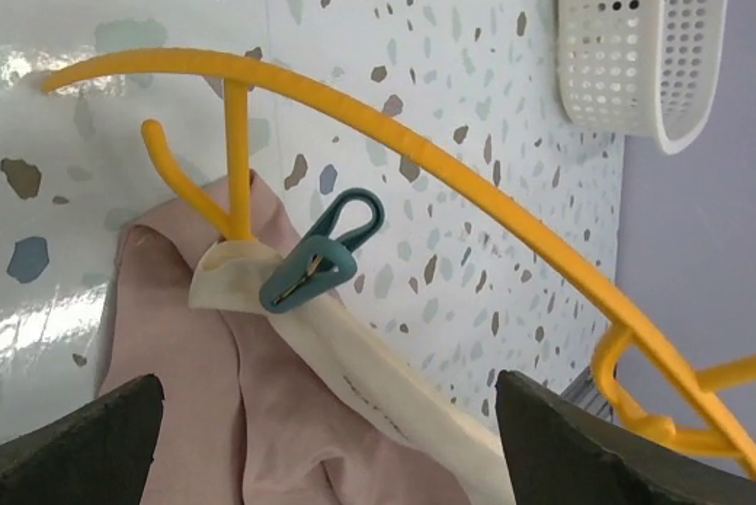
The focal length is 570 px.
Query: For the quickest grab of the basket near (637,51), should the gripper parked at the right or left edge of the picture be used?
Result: right
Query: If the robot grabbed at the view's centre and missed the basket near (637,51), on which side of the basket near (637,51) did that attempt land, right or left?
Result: left
